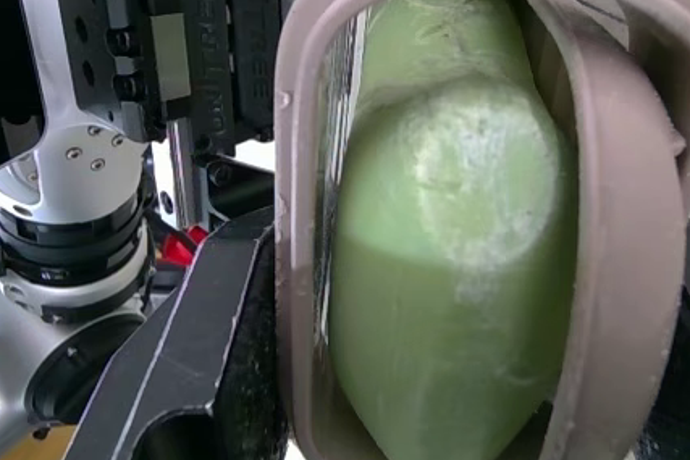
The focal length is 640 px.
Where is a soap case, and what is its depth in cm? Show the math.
Position in the image: (647, 26)
Endpoints: (276, 172), (683, 254)
Span in the image = sqrt((683 - 276)^2 + (254 - 172)^2) = 415 px
Real span ≈ 3.9 cm
Distance = focal length * real span / span in the image = 640 * 3.9 / 415 = 6.0 cm
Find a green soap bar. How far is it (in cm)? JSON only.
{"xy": [458, 204], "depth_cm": 5.8}
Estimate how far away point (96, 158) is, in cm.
23.5
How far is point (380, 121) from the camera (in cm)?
6.5
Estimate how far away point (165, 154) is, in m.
0.145
